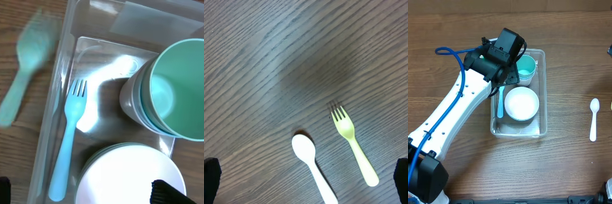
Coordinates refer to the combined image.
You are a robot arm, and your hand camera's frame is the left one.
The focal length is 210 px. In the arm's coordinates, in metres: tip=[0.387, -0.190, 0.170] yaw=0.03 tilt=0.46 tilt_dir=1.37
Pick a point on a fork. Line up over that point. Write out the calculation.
Fork: pixel (68, 149)
Going straight down, the gripper lands at: (67, 140)
Gap right in the picture ≈ 0.001 m
Gap up in the picture ≈ -0.011 m
Picture right, in the arm's axes = (cos(yaw), sin(yaw)) = (cos(0.03), sin(0.03)) = (1.000, 0.030)
Picture up, in the arm's axes = (-sin(yaw), cos(yaw)) = (-0.030, 1.000)
Move = gap right * picture right + gap up * picture up = 0.001 * (1.000, 0.030) + (-0.011) * (-0.030, 1.000) = (0.001, -0.011) m
New position = tip + move = (0.387, -0.190) + (0.001, -0.011) = (0.388, -0.201) m
Distance to move = sqrt(0.001^2 + (-0.011)^2) = 0.011 m
Already lined up (within 0.02 m)? 0.011 < 0.02, so yes
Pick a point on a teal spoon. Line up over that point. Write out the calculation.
Teal spoon: pixel (22, 69)
Going straight down, the gripper lands at: (67, 140)
Gap right in the picture ≈ -0.058 m
Gap up in the picture ≈ 0.090 m
Picture right, in the arm's axes = (cos(yaw), sin(yaw)) = (cos(0.03), sin(0.03)) = (1.000, 0.030)
Picture up, in the arm's axes = (-sin(yaw), cos(yaw)) = (-0.030, 1.000)
Move = gap right * picture right + gap up * picture up = -0.058 * (1.000, 0.030) + 0.090 * (-0.030, 1.000) = (-0.061, 0.088) m
New position = tip + move = (0.387, -0.190) + (-0.061, 0.088) = (0.326, -0.102) m
Distance to move = sqrt((-0.061)^2 + 0.088^2) = 0.107 m
Already lined up (within 0.02 m)? 0.107 >= 0.02, so no
